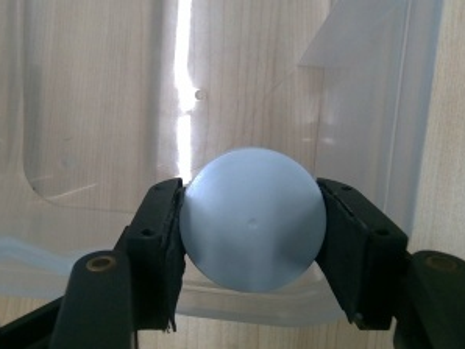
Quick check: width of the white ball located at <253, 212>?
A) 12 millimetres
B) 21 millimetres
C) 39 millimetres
C

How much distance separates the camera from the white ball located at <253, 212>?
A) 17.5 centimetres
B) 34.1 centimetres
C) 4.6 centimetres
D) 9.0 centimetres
D

